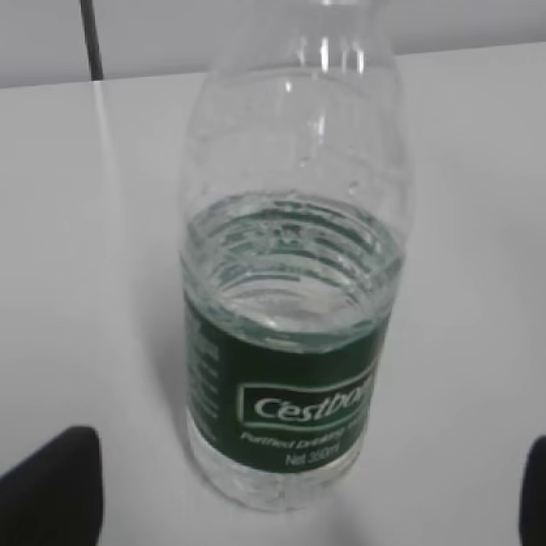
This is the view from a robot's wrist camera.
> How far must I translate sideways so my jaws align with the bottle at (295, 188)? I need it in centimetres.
1.1 cm to the left
